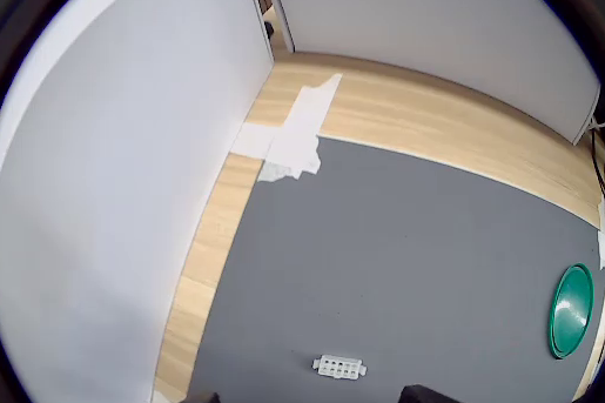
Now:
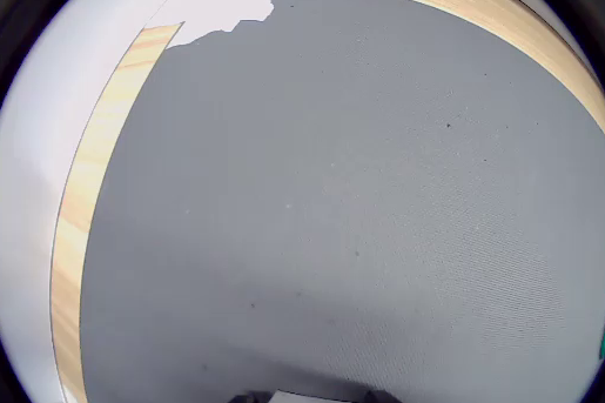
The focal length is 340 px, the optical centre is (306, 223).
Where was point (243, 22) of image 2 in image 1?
[304, 173]
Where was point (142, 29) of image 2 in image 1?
[229, 153]
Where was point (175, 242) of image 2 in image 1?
[279, 294]
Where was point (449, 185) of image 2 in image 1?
[404, 268]
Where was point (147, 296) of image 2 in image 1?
[260, 320]
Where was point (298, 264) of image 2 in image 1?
[338, 303]
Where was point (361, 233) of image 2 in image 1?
[364, 290]
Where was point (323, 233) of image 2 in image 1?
[348, 290]
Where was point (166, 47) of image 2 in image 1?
[256, 180]
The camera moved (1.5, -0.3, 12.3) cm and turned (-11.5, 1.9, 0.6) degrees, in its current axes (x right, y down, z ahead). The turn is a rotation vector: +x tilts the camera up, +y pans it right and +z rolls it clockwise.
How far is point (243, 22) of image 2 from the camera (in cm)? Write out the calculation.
Match in image 1: (304, 173)
Lens distortion: too large to triangulate
Depth by eye ≈ 10.4 cm
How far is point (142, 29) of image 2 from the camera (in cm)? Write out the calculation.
Match in image 1: (229, 153)
Lens distortion: too large to triangulate
Depth by eye ≈ 11.5 cm
